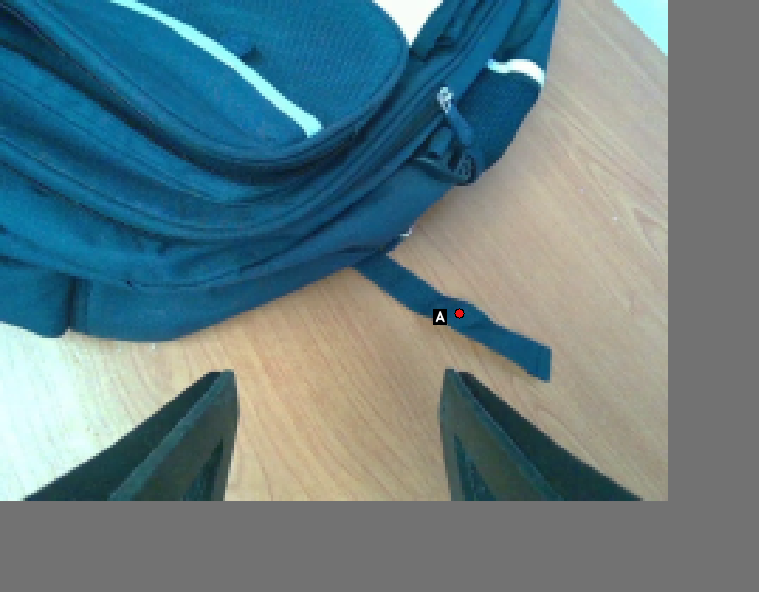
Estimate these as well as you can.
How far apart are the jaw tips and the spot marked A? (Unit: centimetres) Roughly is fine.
20
